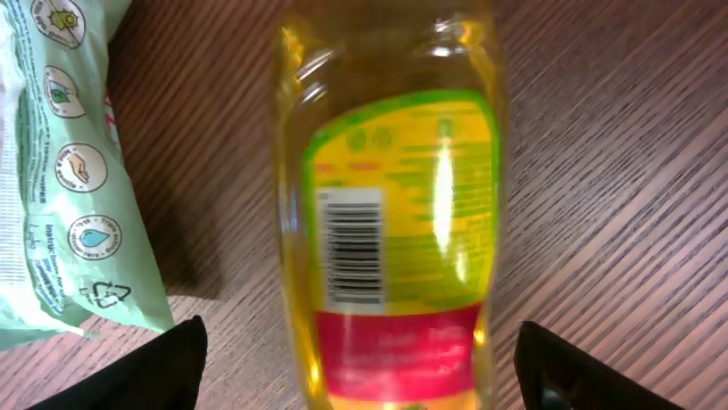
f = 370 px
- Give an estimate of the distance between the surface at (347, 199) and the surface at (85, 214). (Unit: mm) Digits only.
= 74
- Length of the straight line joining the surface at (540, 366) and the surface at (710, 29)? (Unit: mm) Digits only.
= 129
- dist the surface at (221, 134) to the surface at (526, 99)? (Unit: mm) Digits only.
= 106
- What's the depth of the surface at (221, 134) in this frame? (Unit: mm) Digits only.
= 128
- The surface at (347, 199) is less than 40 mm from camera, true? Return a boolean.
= false
